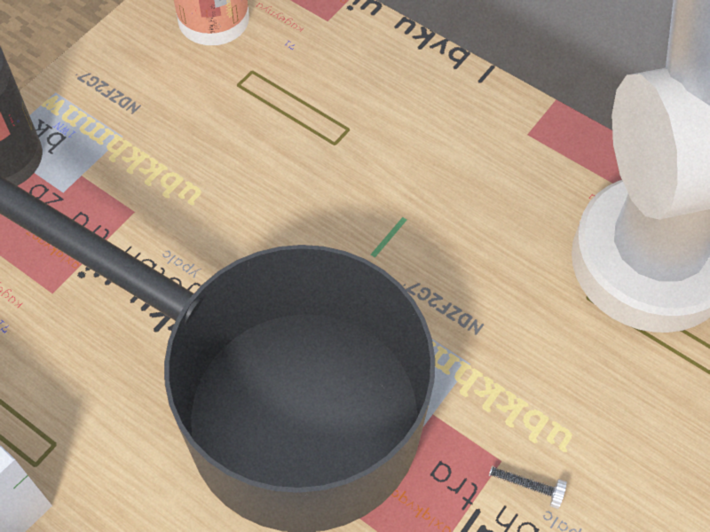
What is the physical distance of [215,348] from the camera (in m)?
0.75

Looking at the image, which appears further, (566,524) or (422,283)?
(422,283)

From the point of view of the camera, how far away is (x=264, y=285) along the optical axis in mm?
727

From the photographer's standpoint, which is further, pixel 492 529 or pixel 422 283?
pixel 422 283

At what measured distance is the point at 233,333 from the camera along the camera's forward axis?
2.487 ft

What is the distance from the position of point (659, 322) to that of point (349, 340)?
22.5 centimetres

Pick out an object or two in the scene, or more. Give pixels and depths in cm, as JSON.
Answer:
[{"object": "bolt", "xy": [533, 485], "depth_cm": 70.2}]

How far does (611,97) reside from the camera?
1.26 meters

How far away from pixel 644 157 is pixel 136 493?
0.40 m

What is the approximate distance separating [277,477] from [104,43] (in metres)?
0.42

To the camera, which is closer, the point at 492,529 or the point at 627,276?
the point at 492,529

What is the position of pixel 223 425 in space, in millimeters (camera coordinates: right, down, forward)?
(-92, 111, 730)

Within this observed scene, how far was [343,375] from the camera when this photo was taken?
29.52 inches

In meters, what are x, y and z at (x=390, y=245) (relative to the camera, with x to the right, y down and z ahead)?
(0.027, -0.016, 0.809)

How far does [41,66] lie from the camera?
68.86 inches

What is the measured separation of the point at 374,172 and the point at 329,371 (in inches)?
7.12

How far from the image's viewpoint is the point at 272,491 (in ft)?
2.02

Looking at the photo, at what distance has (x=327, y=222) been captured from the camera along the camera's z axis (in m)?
0.82
